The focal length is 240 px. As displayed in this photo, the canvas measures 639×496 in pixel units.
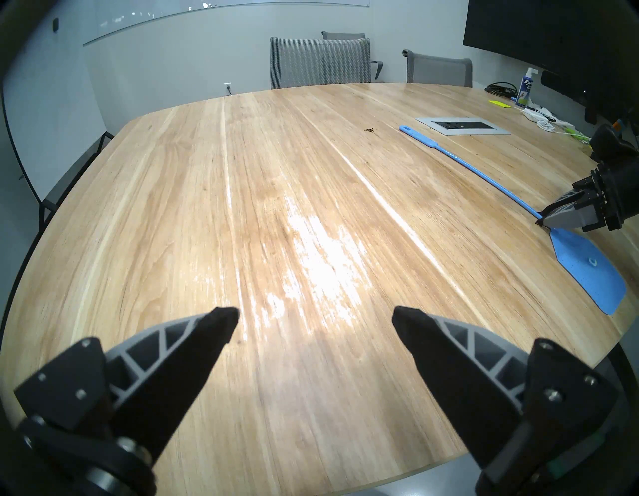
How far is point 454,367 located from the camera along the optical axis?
71 mm

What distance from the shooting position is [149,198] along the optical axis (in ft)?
1.09

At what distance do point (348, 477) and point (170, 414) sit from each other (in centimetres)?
12.5

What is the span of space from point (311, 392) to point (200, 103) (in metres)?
0.90

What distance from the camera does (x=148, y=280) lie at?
0.23 meters

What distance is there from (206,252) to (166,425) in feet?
0.70

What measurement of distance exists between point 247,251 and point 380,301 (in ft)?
0.47

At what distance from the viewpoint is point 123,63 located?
1.68 metres

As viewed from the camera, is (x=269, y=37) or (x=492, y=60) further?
(x=269, y=37)

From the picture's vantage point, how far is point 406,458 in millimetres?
130

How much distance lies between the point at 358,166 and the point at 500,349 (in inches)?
14.42

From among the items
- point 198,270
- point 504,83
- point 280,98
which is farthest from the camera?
point 504,83

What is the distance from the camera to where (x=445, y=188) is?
0.35 metres

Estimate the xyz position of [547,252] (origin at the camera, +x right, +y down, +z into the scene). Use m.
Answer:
(0.281, 0.008, 0.255)

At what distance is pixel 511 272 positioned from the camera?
0.23 meters

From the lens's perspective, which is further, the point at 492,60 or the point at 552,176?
the point at 492,60

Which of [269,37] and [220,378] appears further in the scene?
[269,37]

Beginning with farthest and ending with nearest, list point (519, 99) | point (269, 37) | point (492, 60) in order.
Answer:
point (269, 37), point (492, 60), point (519, 99)

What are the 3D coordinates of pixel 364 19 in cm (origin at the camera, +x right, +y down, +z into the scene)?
(45.3, -220.5, 201.9)

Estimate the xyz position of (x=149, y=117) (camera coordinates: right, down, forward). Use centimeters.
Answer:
(-52.5, -40.1, 66.6)

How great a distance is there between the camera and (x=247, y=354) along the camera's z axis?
179mm

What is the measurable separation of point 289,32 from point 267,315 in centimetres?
269.6

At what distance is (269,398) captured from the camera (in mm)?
158
